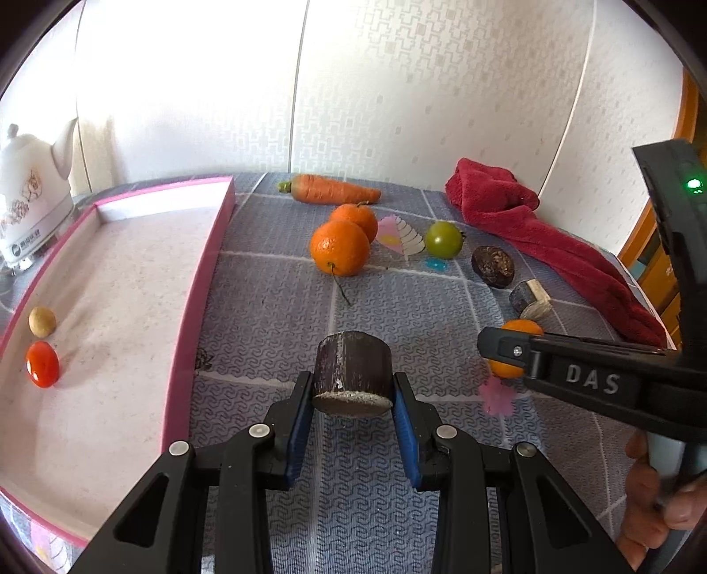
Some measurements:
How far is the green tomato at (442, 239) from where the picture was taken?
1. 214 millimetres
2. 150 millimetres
1
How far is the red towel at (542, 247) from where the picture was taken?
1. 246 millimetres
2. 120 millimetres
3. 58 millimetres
1
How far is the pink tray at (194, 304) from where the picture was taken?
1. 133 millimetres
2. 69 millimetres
1
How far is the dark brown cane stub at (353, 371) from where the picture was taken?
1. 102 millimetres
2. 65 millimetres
1
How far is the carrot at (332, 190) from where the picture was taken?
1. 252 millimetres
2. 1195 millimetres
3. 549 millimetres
1
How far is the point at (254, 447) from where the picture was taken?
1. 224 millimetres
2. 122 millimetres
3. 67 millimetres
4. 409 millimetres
3
